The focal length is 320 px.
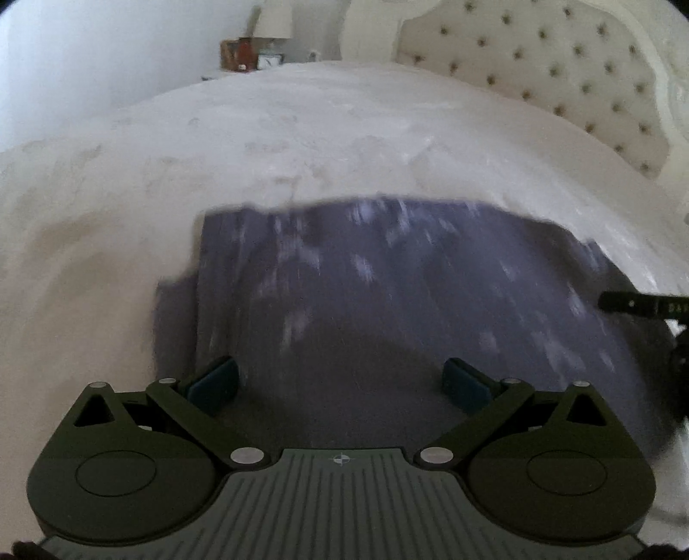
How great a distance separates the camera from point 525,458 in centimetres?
5.4

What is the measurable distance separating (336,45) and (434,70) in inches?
19.70

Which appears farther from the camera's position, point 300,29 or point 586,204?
point 300,29

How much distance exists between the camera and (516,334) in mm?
168

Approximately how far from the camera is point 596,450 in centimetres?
4.9

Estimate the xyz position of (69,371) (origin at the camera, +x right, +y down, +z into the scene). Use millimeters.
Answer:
(-165, 50, 139)

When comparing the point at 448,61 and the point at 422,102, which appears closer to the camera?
the point at 422,102

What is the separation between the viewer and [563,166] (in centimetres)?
56.1

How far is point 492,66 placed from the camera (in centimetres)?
88.5

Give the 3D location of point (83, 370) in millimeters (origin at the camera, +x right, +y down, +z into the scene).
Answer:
(-154, 49, 143)

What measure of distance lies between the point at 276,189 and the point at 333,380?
0.728ft

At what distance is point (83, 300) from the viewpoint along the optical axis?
0.174 meters

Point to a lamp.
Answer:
[271, 21]

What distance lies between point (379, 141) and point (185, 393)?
17.25 inches

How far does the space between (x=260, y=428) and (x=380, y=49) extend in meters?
1.436

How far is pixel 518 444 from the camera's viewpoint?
0.192 ft

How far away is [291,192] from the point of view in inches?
11.88

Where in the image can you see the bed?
(301, 142)

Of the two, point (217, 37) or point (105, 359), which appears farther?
point (217, 37)
